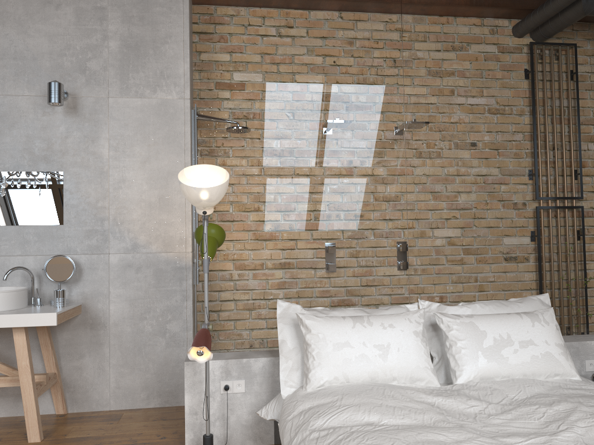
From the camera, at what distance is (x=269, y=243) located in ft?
10.5

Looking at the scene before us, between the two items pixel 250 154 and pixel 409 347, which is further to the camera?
pixel 250 154

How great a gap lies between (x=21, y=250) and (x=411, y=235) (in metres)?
2.68

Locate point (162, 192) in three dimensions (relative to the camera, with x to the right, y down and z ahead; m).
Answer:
(-0.98, -0.22, 3.74)

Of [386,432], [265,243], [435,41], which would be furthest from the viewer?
[435,41]

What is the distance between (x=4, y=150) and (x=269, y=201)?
1946 millimetres

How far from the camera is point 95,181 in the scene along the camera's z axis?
145 inches

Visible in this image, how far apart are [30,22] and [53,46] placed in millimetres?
227

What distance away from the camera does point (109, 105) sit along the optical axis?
12.2ft

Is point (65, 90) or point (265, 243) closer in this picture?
point (265, 243)

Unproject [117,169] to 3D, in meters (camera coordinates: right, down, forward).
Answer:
(-1.29, -0.38, 3.70)

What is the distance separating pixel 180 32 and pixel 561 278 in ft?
10.6

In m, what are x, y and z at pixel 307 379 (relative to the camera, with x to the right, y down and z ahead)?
(0.05, 0.79, 2.60)

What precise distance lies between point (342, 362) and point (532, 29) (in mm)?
2627

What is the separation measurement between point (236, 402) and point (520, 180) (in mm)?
2322

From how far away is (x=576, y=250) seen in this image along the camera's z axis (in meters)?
3.50

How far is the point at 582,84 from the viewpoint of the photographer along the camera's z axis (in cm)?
356

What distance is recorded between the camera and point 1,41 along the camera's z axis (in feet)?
11.9

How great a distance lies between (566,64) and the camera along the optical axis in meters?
3.55

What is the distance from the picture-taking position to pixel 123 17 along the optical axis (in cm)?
375

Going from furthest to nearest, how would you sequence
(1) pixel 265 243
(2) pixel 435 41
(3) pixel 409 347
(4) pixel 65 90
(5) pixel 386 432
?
(4) pixel 65 90 → (2) pixel 435 41 → (1) pixel 265 243 → (3) pixel 409 347 → (5) pixel 386 432

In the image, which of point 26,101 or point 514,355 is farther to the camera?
point 26,101

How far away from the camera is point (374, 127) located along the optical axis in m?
3.33
